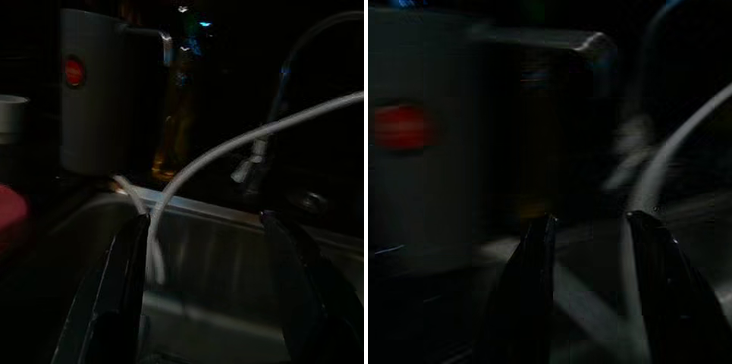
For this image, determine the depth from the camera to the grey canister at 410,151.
Approx. 260 millimeters
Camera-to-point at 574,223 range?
Approx. 449 millimeters
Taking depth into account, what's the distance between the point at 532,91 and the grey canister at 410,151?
Approx. 150 millimeters
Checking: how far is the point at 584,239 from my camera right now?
Approx. 446 millimeters
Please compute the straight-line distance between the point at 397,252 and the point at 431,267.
Approx. 37 millimeters
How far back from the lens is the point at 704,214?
Approx. 543 millimeters
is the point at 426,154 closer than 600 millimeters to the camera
Yes
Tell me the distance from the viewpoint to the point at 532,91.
Approx. 348 millimeters
